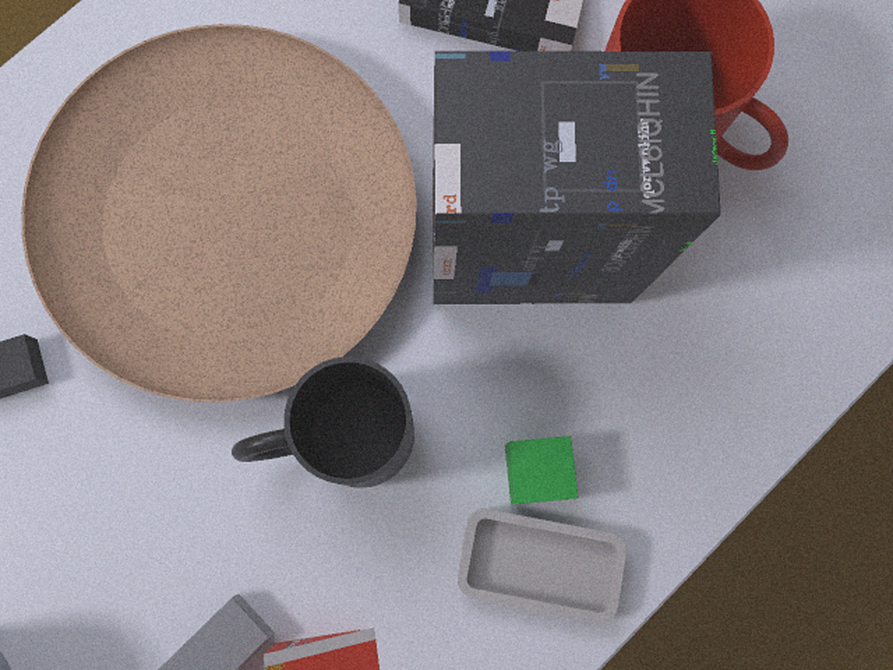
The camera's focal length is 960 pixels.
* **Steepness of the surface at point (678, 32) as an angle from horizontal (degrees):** 90
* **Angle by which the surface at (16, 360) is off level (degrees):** 0
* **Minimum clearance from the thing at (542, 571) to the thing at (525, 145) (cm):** 12.9
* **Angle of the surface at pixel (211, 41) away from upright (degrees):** 44
